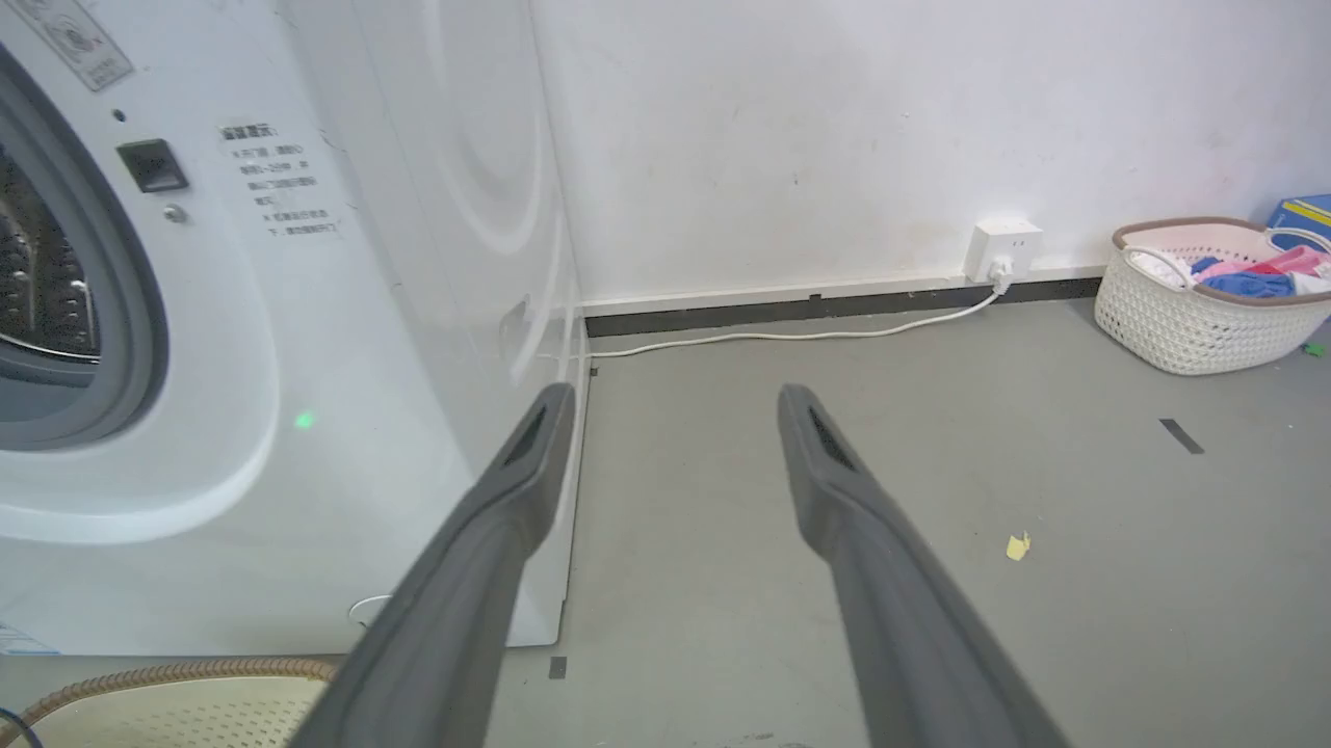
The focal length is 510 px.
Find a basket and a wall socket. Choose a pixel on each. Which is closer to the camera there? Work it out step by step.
Basket: pixel (1203, 330), depth ≈ 67.0 cm
Wall socket: pixel (1010, 237), depth ≈ 79.0 cm
Depths: 67.0 < 79.0
Closer: basket
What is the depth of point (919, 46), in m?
0.65
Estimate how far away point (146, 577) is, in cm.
38.5
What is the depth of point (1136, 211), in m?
0.81
